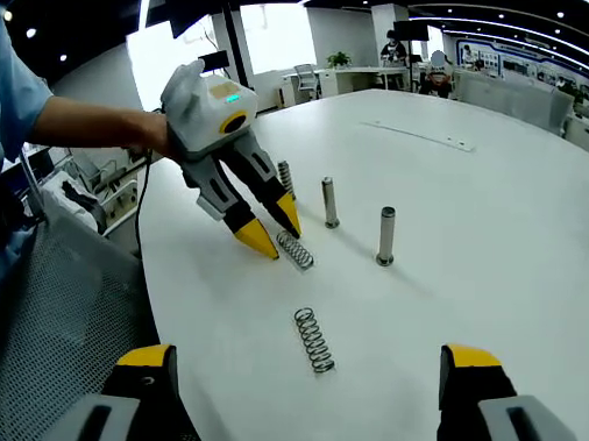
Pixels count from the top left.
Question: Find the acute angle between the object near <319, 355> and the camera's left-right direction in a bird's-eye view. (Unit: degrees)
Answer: 74

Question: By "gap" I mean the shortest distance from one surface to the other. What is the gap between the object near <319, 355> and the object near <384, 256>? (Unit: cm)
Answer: 8

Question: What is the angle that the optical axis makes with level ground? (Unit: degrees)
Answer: 36

